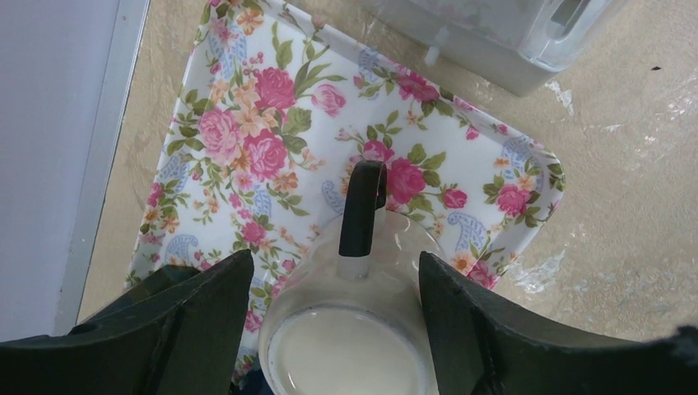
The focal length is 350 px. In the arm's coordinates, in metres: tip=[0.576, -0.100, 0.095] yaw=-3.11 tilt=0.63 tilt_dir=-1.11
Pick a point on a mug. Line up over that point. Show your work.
Mug: at (346, 346)
Spot straight below the gripper: (335, 258)
Offset right in the picture ≈ 0.014 m
Offset up in the picture ≈ -0.017 m
Picture right, in the arm's axes = (cos(yaw), sin(yaw)) = (cos(-3.11), sin(-3.11)) = (-1.000, -0.032)
Picture up, in the arm's axes = (-sin(yaw), cos(yaw)) = (0.032, -1.000)
Move = offset right * picture right + offset up * picture up = 0.014 * (-1.000, -0.032) + (-0.017) * (0.032, -1.000) = (-0.015, 0.017) m
Goal = tip + move = (0.576, -0.100) + (-0.015, 0.017) = (0.561, -0.083) m
Distance to move = sqrt((-0.015)^2 + 0.017^2) = 0.023 m
Lined up to begin with (within 0.02 m)? 0.023 >= 0.02, so no
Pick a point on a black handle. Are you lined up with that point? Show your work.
Black handle: at (362, 206)
Spot straight below the gripper: (335, 258)
Offset right in the picture ≈ 0.015 m
Offset up in the picture ≈ 0.028 m
Picture right, in the arm's axes = (cos(yaw), sin(yaw)) = (cos(-3.11), sin(-3.11)) = (-1.000, -0.032)
Picture up, in the arm's axes = (-sin(yaw), cos(yaw)) = (0.032, -1.000)
Move = offset right * picture right + offset up * picture up = 0.015 * (-1.000, -0.032) + 0.028 * (0.032, -1.000) = (-0.014, -0.028) m
Goal = tip + move = (0.576, -0.100) + (-0.014, -0.028) = (0.562, -0.128) m
Distance to move = sqrt((-0.014)^2 + (-0.028)^2) = 0.031 m
Lined up (within 0.02 m)? 0.031 >= 0.02, so no
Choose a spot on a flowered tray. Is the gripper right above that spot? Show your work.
Flowered tray: at (246, 123)
Spot straight below the gripper: (335, 258)
Offset right in the picture ≈ -0.082 m
Offset up in the picture ≈ 0.050 m
Picture right, in the arm's axes = (cos(yaw), sin(yaw)) = (cos(-3.11), sin(-3.11)) = (-1.000, -0.032)
Picture up, in the arm's axes = (-sin(yaw), cos(yaw)) = (0.032, -1.000)
Move = offset right * picture right + offset up * picture up = -0.082 * (-1.000, -0.032) + 0.050 * (0.032, -1.000) = (0.084, -0.047) m
Goal = tip + move = (0.576, -0.100) + (0.084, -0.047) = (0.660, -0.147) m
Distance to move = sqrt(0.084^2 + (-0.047)^2) = 0.096 m
Lined up (within 0.02 m)? 0.096 >= 0.02, so no
